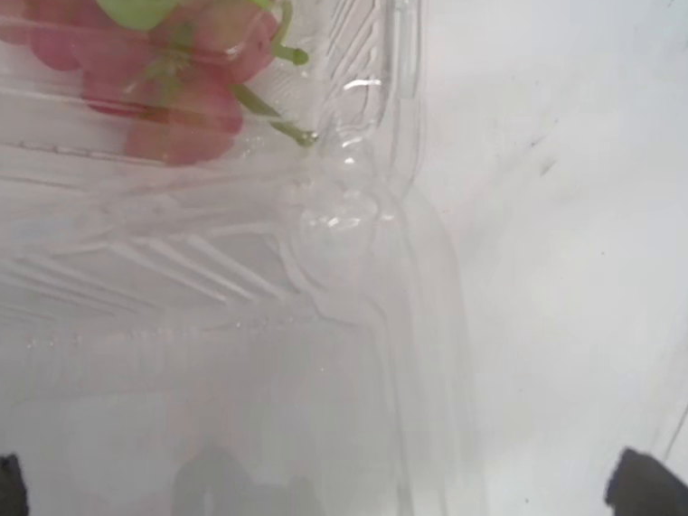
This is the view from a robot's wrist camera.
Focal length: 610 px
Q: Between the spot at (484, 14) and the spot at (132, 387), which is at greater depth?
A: the spot at (484, 14)
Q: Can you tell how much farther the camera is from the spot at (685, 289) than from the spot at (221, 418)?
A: roughly 2.9 centimeters
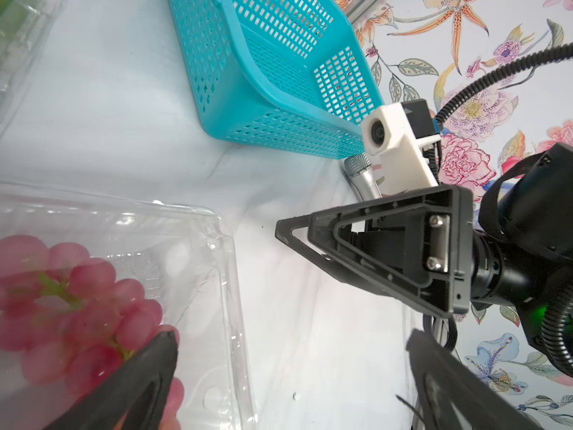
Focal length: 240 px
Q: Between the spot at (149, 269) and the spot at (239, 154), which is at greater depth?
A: the spot at (239, 154)
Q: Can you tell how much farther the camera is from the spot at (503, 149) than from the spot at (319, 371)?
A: roughly 22.2 centimeters
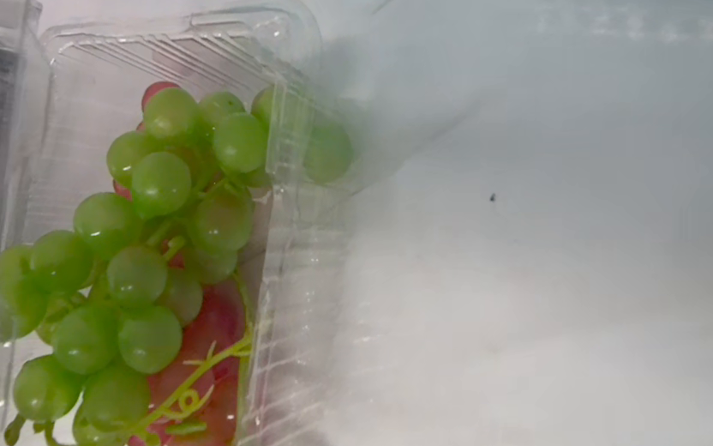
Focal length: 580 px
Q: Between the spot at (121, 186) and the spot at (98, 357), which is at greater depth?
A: the spot at (121, 186)
